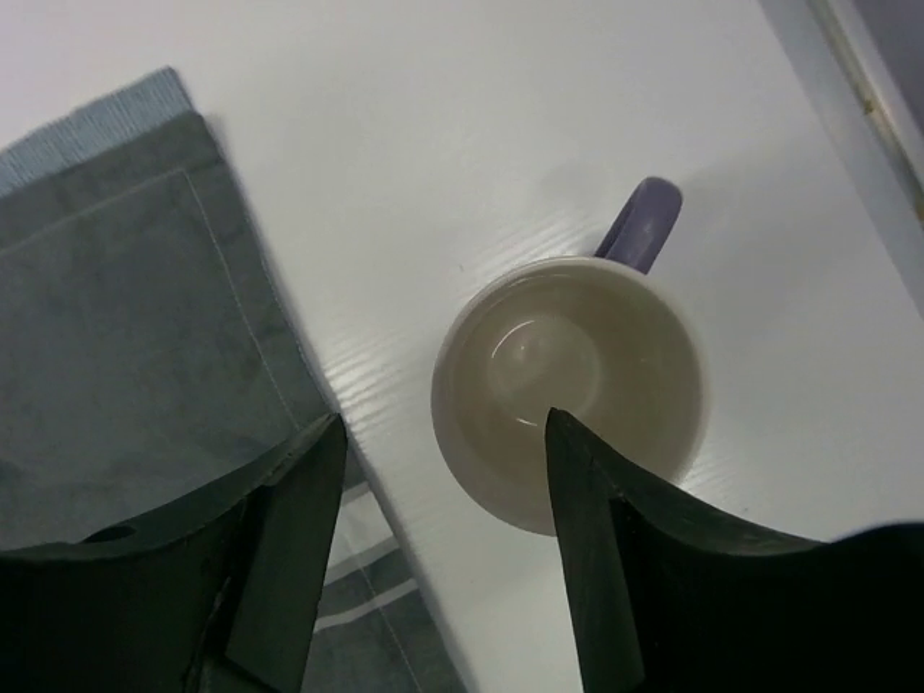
From the fingertips, the distance to the purple handle at column 644, row 225 comes to 4.6 inches.
From the lens, the raised rail at column 858, row 84 is about 10.4 inches away.
The side of the gripper that the raised rail at column 858, row 84 is on is the right.
